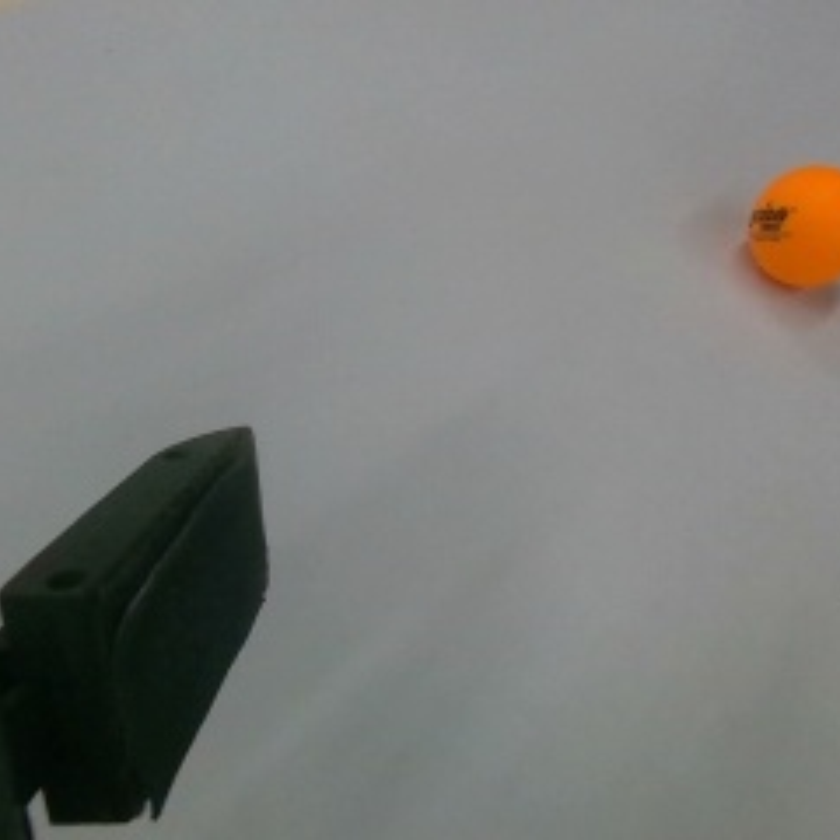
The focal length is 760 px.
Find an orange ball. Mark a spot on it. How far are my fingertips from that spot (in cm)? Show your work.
Where the fingertips would meet: pixel (556, 463), depth ≈ 11.2 cm
Orange ball: pixel (813, 218), depth ≈ 24.1 cm
Forward = object depth - fingertip depth = 24.1 - 11.2 = 12.9 cm
Right of the fingertips ≈ 9.5 cm
Down from the fingertips ≈ -7.0 cm
Straight-line distance = √(forward² + right² + down²) = √(12.9² + 9.5² + (-7.0)²) = 17.5 cm
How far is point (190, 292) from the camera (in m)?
0.21
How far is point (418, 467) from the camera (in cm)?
19.7
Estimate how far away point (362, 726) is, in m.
0.16
